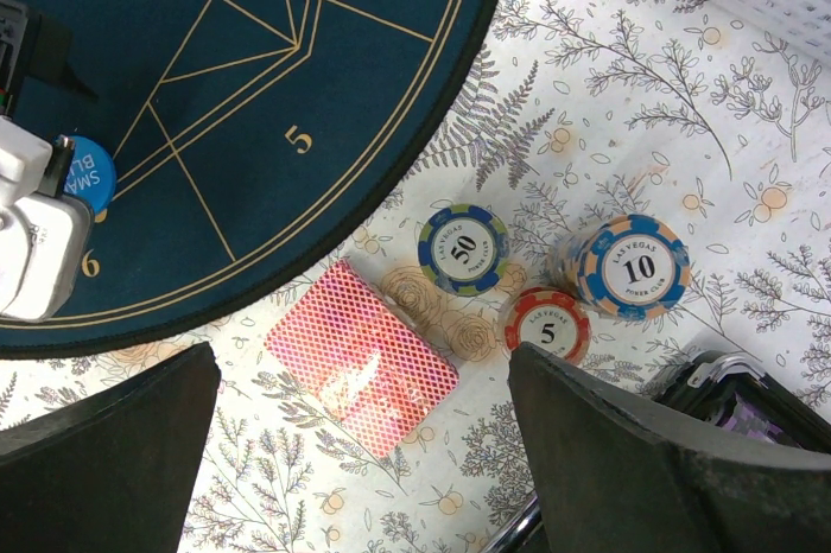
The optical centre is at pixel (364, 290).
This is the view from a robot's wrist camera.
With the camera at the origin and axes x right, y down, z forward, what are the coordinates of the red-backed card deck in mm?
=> (8, 46, 277)
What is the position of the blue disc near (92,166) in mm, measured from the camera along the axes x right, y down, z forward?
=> (-162, -74, 303)
